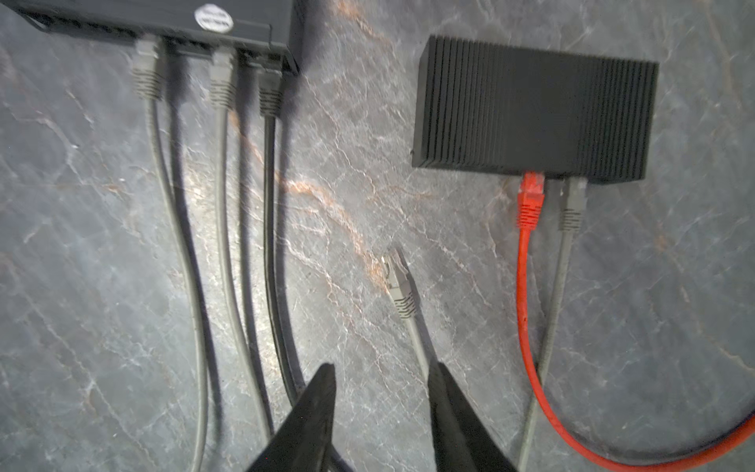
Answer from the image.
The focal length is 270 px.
The red plug doesn't move. Which direction in the frame, up or down, does the grey connector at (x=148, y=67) have to travel to reach it?
=> Down
From the camera's view, to reach the red plug, which way must the grey connector travel horizontally?
=> Right
is the black ribbed plastic switch too far away for the fingertips if they can only reach 12 in? Answer yes or no.
=> No
